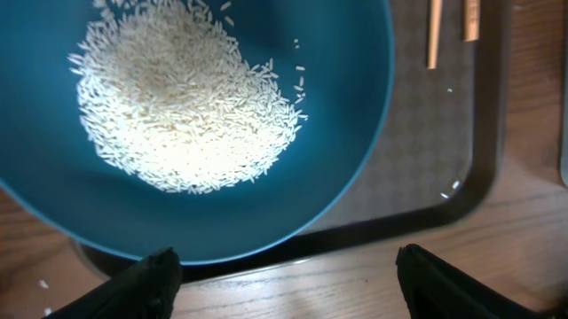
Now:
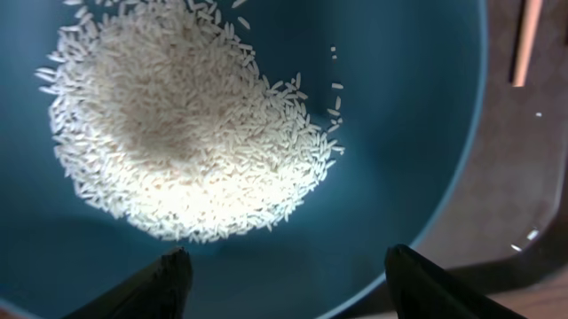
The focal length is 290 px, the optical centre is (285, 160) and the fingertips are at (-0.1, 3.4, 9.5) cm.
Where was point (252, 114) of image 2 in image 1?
[237, 89]
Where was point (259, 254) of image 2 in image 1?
[245, 199]
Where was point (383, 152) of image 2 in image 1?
[335, 115]
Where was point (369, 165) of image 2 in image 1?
[326, 125]
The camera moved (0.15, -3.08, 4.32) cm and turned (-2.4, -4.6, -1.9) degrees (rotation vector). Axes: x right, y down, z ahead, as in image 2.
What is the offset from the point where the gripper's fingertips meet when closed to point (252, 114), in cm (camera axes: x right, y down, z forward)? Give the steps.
In image 1: (237, 89)
Lens distortion: small
Without the rotation = (237, 89) rotated by (2.4, 4.6, 1.9) degrees = (263, 76)
Shift in y = 76 - 114 = -38 px
Pixels from centre = 76 - 160 = -84 px
Depth = (focal length * move down - pixels from centre * move ahead) / shift = (290 * (-3.08) - (-84) * 4.32) / (-38) = (-893.2 - (-362.88)) / (-38) = -530.32 / (-38) = 14.0 cm
Right of the camera = (x - centre x) * depth / focal length = (252 - 285) * 14.0 / 290 = -1.6 cm
Down from the camera = (y - centre y) * depth / focal length = (114 - 160) * 14.0 / 290 = -2.2 cm
Offset = (right, down, depth) - fingertips = (-1.6, -2.2, 14.0) - (-0.1, 3.4, 9.5) = (-1.5, -5.6, 4.5) cm
Between the fingers? no
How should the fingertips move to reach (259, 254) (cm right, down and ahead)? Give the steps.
In image 1: (245, 199)
Lens distortion: small
Without the rotation = (245, 199) rotated by (2.4, 4.6, 1.9) degrees = (268, 185)
Shift in y = 185 - 254 = -69 px
Pixels from centre = 185 - 160 = 25 px
Depth = (focal length * move down - pixels from centre * move ahead) / shift = (290 * (-3.08) - 25 * 4.32) / (-69) = (-893.2 - 108) / (-69) = -1001.2 / (-69) = 14.5 cm
Right of the camera = (x - centre x) * depth / focal length = (259 - 285) * 14.5 / 290 = -1.3 cm
Down from the camera = (y - centre y) * depth / focal length = (254 - 160) * 14.5 / 290 = 4.7 cm
Offset = (right, down, depth) - fingertips = (-1.3, 4.7, 14.5) - (-0.1, 3.4, 9.5) = (-1.2, 1.3, 5.0) cm
Between the fingers? no
